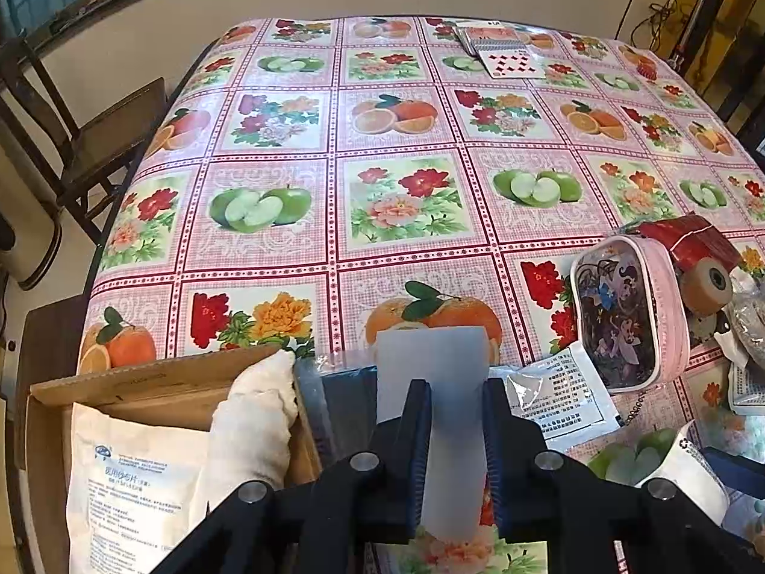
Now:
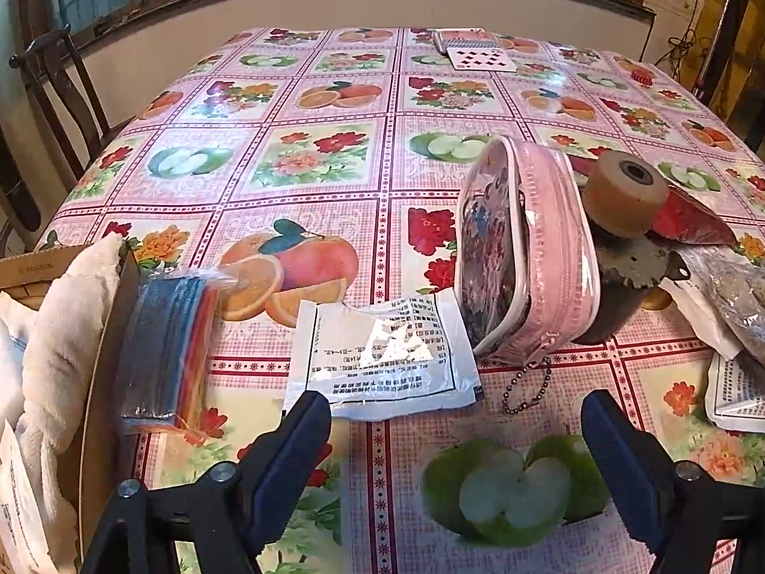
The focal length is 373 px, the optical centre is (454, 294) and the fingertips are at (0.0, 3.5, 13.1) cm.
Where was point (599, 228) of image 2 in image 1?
[689, 310]
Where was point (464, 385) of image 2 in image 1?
[608, 416]
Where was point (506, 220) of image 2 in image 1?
[646, 318]
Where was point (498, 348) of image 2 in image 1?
[628, 391]
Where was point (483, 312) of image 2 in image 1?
[615, 366]
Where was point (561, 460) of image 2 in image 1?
[654, 447]
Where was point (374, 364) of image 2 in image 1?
[543, 409]
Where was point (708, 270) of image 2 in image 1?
[732, 304]
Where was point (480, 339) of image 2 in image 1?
[616, 385]
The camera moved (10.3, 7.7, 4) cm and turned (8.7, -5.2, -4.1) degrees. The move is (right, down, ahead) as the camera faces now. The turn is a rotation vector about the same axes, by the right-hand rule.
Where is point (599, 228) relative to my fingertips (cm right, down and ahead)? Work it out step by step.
In image 1: (689, 310)
Lens distortion: noticeable, but triangulation still works here
Corrected for the turn = (689, 310) rotated by (-8.7, 5.2, 4.1) degrees = (741, 390)
Shift in y = 390 − 228 = 162 px
Pixels from centre = 390 − 294 = 96 px
Depth = (focal length × move down − pixels from centre × move ahead) / shift = (373 × 7.7 − 96 × 4) / 162 = (2872.1 − 384) / 162 = 2488.1 / 162 = 15.4 cm
Right of the camera ≈ 6.4 cm
Down from the camera ≈ -2.9 cm
Offset = (right, down, depth) − fingertips = (6.4, -2.9, 15.4) − (0.0, 3.5, 13.1) = (6.4, -6.4, 2.3) cm
Between the fingers? no
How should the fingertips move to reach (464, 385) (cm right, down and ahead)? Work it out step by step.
In image 1: (608, 416)
Lens distortion: too large to triangulate
Depth ≈ 14.4 cm
Right of the camera = (x − centre x) × depth / focal length = (464 − 454) × 14.4 / 373 = 0.4 cm
Down from the camera = (y − centre y) × depth / focal length = (385 − 294) × 14.4 / 373 = 3.5 cm
Offset = (right, down, depth) − fingertips = (0.4, 3.5, 14.4) − (0.0, 3.5, 13.1) = (0.4, 0.0, 1.3) cm
Between the fingers? maybe
